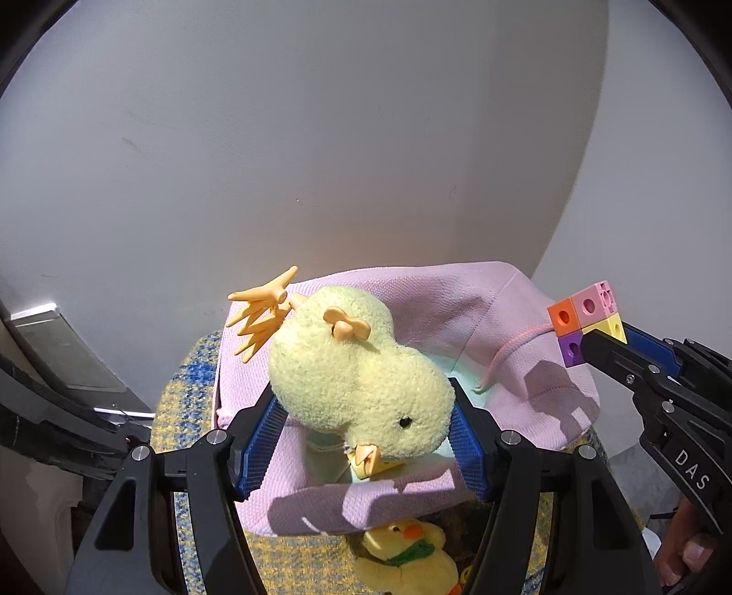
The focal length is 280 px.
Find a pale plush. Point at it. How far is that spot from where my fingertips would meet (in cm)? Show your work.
Where the fingertips would meet: pixel (360, 383), depth ≈ 13.1 cm
Pale plush: pixel (354, 389), depth ≈ 8.5 cm
Ahead = object depth − fingertip depth = 8.5 − 13.1 = -4.6 cm
Right of the fingertips ≈ -0.2 cm
Down from the fingertips ≈ -1.0 cm
Total distance = √(ahead² + right² + down²) = √((-4.6)² + (-0.2)² + (-1.0)²) = 4.7 cm
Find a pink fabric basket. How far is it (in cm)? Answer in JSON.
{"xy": [479, 316], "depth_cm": 24.0}
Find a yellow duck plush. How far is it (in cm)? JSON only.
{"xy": [387, 544], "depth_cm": 17.8}
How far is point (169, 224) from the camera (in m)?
0.26
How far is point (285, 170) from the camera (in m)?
0.26
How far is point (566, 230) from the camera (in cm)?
30.4
